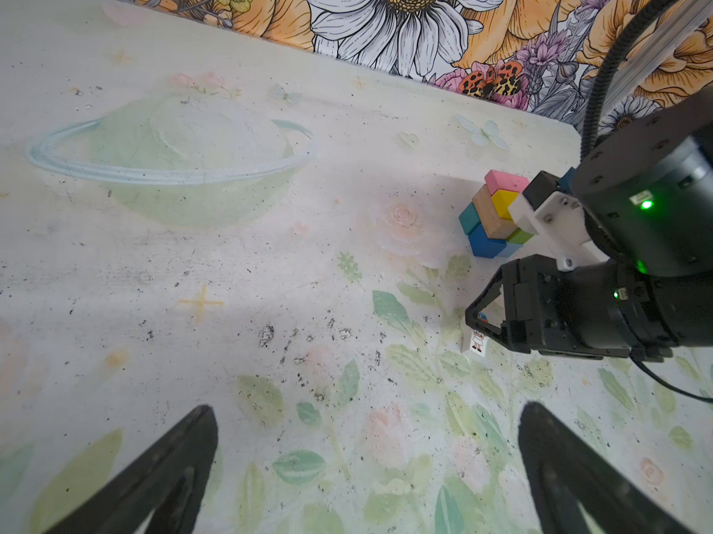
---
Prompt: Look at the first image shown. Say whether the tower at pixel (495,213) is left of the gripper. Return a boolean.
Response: False

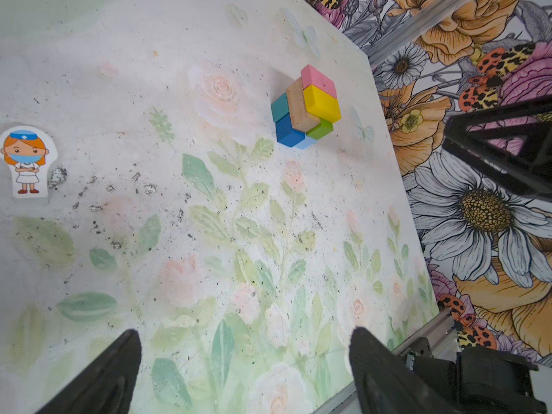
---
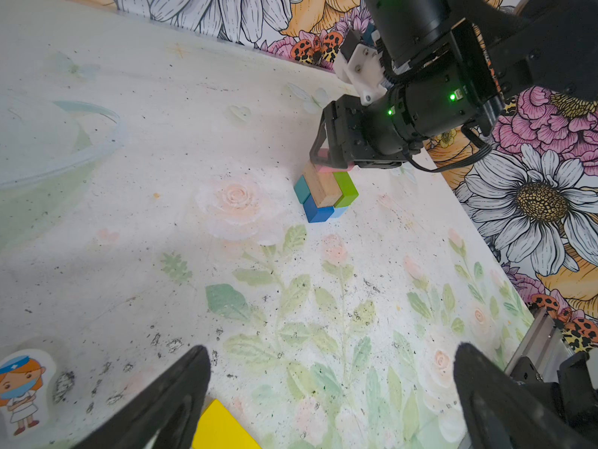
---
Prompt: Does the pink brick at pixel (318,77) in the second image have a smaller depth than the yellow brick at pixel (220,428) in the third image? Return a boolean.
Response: False

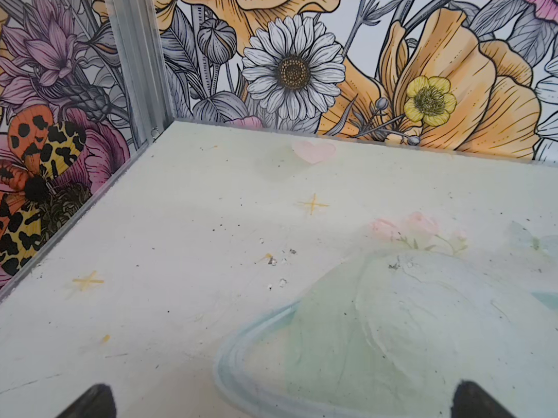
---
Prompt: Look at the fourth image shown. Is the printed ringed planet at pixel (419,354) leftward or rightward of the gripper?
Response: Right.

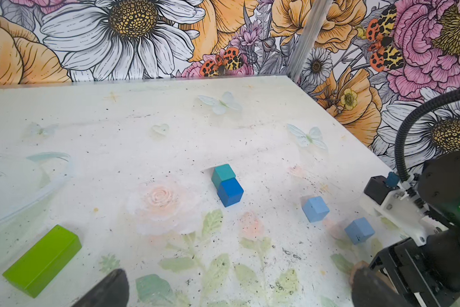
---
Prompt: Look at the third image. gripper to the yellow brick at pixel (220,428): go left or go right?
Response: Left.

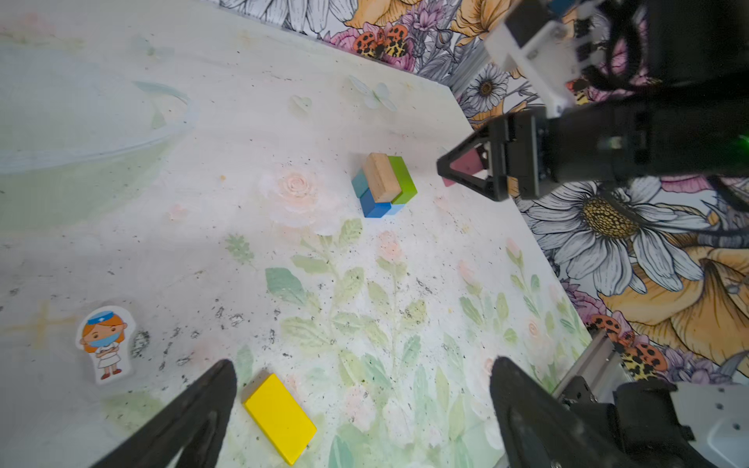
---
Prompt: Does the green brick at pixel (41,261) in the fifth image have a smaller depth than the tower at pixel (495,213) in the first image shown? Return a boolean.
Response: True

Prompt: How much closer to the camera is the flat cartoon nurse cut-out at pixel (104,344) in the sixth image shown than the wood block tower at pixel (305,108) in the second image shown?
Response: 13.7cm.

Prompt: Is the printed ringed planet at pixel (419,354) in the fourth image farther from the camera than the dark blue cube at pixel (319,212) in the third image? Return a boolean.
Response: False

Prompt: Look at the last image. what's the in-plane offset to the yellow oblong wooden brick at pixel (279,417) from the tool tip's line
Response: 7.0cm to the left / 14.8cm down.

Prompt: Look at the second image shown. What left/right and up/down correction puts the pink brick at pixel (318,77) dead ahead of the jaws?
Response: 10.3cm to the right / 8.8cm up.

